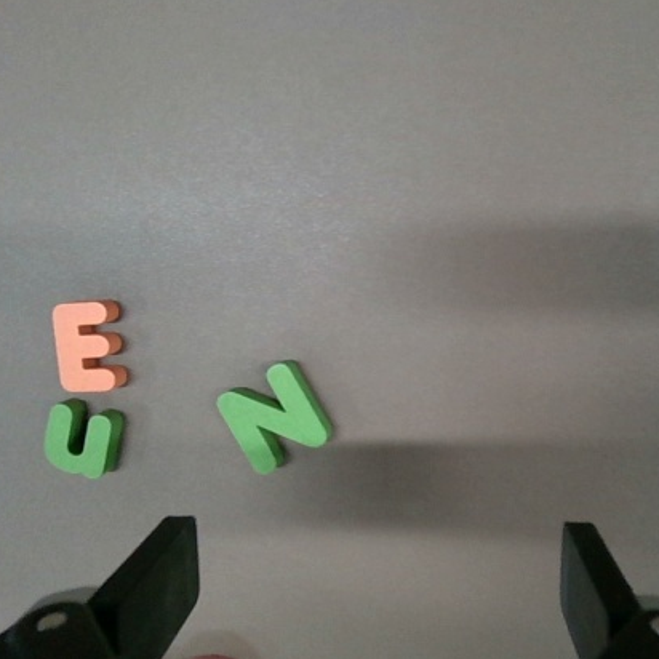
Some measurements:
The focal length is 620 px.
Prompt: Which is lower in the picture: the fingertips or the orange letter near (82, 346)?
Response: the fingertips

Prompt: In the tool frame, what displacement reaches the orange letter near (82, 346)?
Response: 105 millimetres left; 48 millimetres up; 52 millimetres forward

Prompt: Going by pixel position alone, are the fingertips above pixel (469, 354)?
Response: no

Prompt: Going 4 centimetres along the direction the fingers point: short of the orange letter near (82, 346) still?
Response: yes

